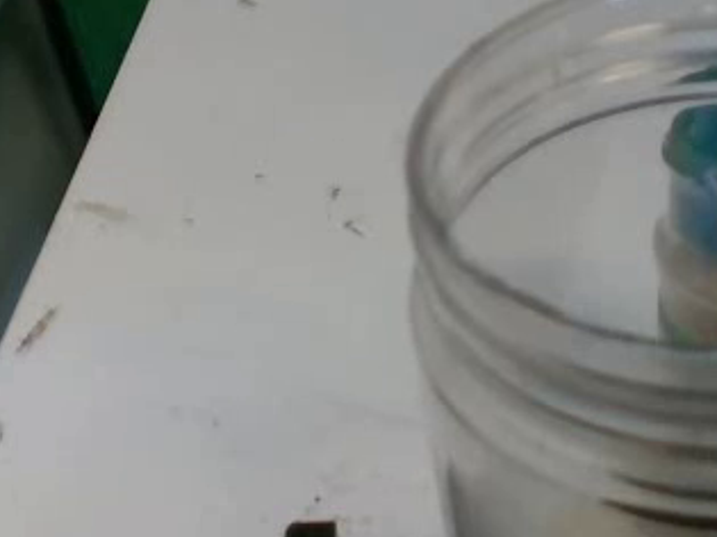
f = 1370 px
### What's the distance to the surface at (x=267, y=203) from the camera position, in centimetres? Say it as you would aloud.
Forty-three centimetres

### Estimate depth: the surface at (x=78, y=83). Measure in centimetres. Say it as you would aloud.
Eighty-nine centimetres

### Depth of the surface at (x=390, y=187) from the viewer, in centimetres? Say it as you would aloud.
Forty-three centimetres

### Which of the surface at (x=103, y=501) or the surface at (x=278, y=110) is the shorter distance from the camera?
The surface at (x=103, y=501)

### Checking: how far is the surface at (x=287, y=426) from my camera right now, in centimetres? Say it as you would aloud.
Thirty-six centimetres

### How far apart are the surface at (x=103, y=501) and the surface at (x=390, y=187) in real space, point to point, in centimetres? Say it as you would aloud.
Fourteen centimetres

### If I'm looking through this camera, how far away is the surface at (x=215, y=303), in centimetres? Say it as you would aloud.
Forty centimetres

